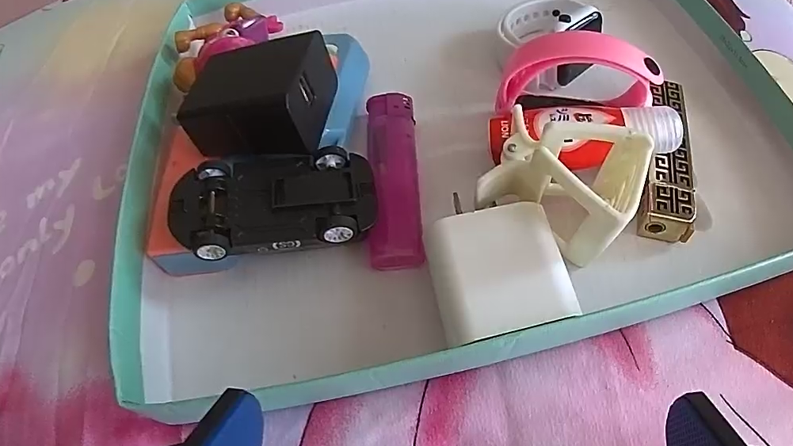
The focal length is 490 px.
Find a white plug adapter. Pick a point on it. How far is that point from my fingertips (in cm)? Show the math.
Where the fingertips would meet: at (464, 386), depth ~ 12.9 cm
White plug adapter: at (499, 279), depth ~ 14.4 cm
Forward = object depth - fingertip depth = 14.4 - 12.9 = 1.5 cm
Right of the fingertips ~ 1.0 cm
Down from the fingertips ~ -2.8 cm
Straight-line distance = sqrt(forward**2 + right**2 + down**2) = sqrt(1.5**2 + 1.0**2 + (-2.8)**2) = 3.3 cm
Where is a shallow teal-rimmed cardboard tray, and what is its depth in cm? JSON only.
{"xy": [128, 248], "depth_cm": 15.3}
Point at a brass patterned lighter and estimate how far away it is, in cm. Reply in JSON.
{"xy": [669, 174], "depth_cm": 17.6}
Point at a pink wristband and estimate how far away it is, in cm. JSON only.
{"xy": [574, 47], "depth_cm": 16.3}
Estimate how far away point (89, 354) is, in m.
0.154
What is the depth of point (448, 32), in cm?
24.0
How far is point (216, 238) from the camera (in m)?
0.144
